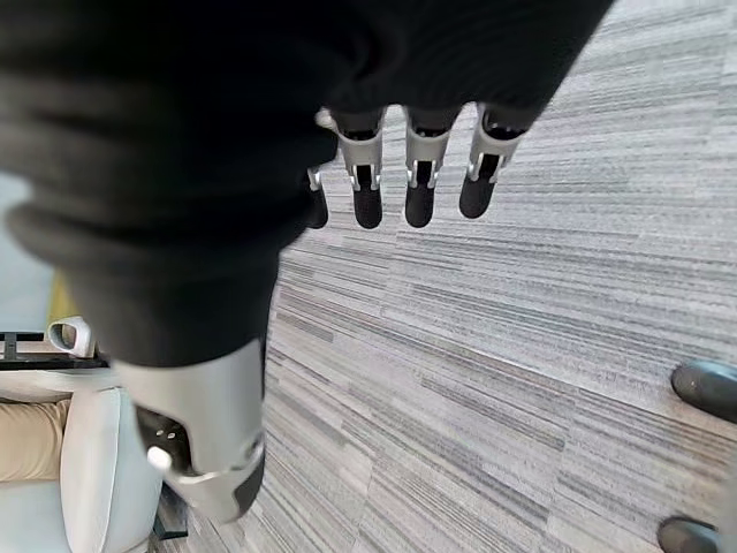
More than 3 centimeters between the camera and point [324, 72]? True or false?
true
